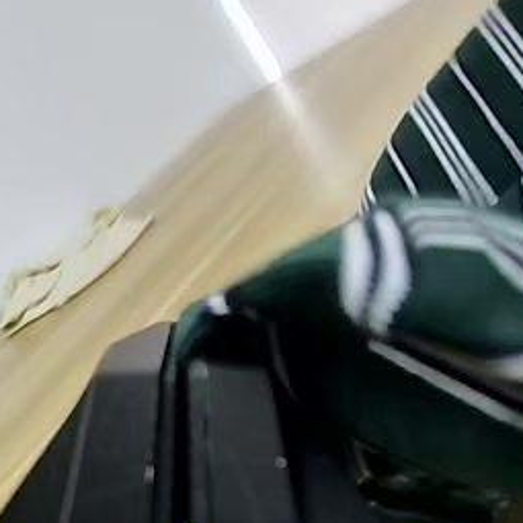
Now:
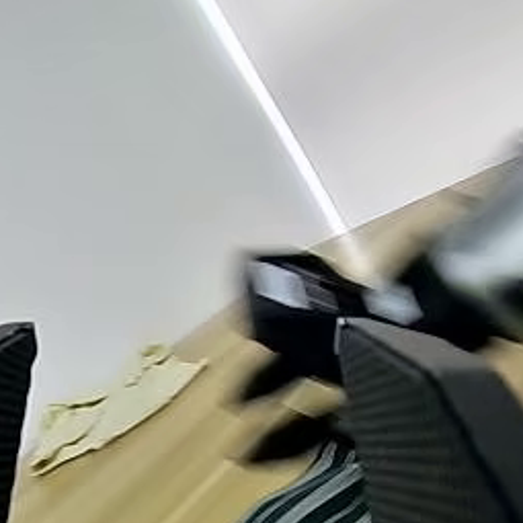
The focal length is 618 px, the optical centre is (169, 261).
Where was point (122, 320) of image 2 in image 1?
[74, 182]
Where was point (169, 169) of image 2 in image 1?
[104, 29]
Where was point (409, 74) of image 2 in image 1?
out of view
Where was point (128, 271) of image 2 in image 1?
[75, 135]
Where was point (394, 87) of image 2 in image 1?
out of view
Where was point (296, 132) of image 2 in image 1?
out of view
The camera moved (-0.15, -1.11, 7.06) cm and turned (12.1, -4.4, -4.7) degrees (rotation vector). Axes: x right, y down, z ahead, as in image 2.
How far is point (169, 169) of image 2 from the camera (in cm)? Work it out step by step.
Match in image 1: (104, 29)
Lens distortion: small
Without the rotation = (104, 29) rotated by (-12.1, 4.4, 4.7) degrees = (167, 167)
Shift in x = 167 - 169 = -2 px, too small to triangulate
Depth by eye ≈ 88.6 cm
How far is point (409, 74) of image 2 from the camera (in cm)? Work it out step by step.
Match in image 1: out of view, so can't triangulate
Depth by eye ≈ 85.3 cm
